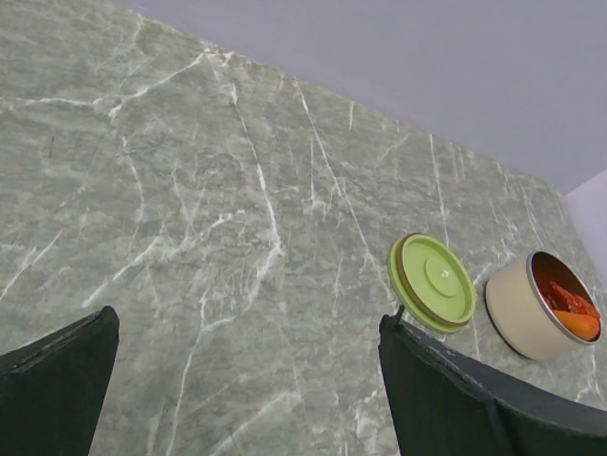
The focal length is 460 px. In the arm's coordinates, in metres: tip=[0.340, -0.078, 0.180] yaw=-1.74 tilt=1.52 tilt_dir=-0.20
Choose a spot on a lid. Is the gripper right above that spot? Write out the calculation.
Lid: pixel (432, 282)
Spot straight below the gripper: (116, 443)
Offset right in the picture ~ 0.286 m
Offset up in the picture ~ 0.199 m
Picture right, in the arm's axes = (cos(yaw), sin(yaw)) = (cos(-1.74), sin(-1.74)) = (-0.168, -0.986)
Picture up, in the arm's axes = (-sin(yaw), cos(yaw)) = (0.986, -0.168)
Move = offset right * picture right + offset up * picture up = 0.286 * (-0.168, -0.986) + 0.199 * (0.986, -0.168) = (0.148, -0.315) m
New position = tip + move = (0.340, -0.078) + (0.148, -0.315) = (0.488, -0.393) m
Distance to move = sqrt(0.148**2 + (-0.315)**2) = 0.348 m
Lined up (within 0.02 m)? 0.348 >= 0.02, so no
